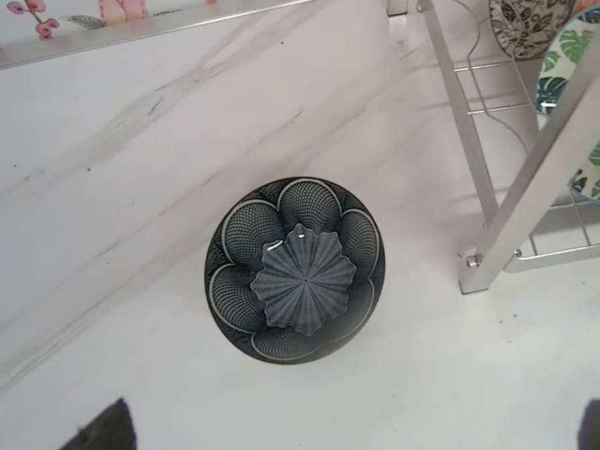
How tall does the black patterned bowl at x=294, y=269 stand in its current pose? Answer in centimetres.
Around 6.1 cm.

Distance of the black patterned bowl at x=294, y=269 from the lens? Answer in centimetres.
Around 32.9 cm.

